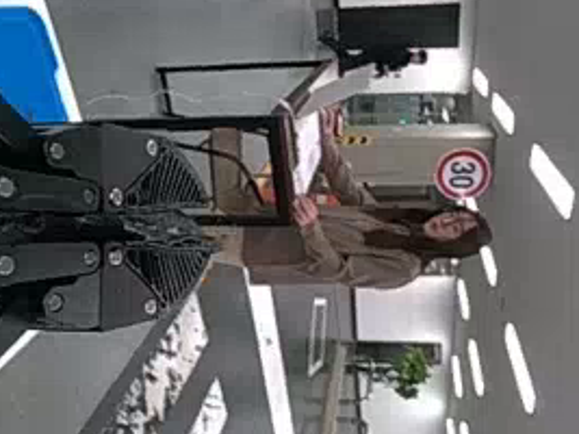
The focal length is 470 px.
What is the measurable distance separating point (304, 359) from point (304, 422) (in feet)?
2.675

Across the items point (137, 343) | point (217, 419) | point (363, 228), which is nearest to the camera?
point (363, 228)

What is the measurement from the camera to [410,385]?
8919 millimetres

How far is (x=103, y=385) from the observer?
2.142 m

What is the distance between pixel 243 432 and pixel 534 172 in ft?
13.127

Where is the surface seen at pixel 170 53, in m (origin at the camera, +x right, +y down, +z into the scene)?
(-0.722, -1.016, 3.057)

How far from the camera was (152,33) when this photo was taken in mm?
2853

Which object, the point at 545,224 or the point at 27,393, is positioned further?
the point at 545,224

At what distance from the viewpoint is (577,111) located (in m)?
3.882

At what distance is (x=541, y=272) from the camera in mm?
4748

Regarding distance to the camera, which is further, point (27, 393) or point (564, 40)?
point (564, 40)

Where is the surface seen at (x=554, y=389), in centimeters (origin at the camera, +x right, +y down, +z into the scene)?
(257.2, 168.6, 423.3)

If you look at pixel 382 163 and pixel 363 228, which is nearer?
pixel 363 228

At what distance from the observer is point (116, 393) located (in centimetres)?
223.0

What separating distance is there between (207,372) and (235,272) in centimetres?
80.5

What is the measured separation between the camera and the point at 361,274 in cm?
161.7

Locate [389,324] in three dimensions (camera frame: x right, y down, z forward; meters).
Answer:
(2.469, 2.641, 11.319)

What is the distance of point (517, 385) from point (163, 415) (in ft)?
15.465

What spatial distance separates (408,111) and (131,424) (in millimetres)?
7631

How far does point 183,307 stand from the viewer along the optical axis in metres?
2.873

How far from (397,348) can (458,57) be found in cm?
692.1

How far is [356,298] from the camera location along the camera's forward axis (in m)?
11.387

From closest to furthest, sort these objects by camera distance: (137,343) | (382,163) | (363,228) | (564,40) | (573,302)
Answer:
(363,228) → (137,343) → (573,302) → (564,40) → (382,163)
